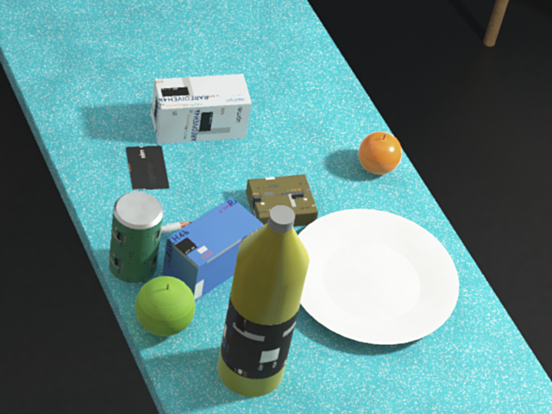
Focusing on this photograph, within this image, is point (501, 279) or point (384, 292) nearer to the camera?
point (384, 292)

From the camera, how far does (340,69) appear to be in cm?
247.0

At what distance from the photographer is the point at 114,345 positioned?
3024mm

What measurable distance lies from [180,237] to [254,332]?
22.2cm

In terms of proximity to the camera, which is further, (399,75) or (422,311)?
(399,75)

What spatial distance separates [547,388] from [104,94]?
79.4 centimetres

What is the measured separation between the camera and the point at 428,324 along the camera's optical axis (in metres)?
2.129

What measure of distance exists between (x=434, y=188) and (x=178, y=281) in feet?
4.761

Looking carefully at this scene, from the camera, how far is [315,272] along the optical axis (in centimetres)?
217.5

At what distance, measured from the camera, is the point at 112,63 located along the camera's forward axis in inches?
94.87

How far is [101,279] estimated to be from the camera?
2.148m

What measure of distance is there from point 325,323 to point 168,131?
0.397m

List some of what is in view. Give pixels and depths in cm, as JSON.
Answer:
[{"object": "card", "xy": [147, 167], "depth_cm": 227.3}]

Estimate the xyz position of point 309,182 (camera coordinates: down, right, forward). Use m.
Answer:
(-0.036, 0.049, 2.298)

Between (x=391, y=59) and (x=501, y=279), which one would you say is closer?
(x=501, y=279)

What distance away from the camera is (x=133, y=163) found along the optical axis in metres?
2.275

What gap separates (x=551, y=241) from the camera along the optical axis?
3.359m

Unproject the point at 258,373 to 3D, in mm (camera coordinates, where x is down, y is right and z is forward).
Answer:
(212, -23, 1991)
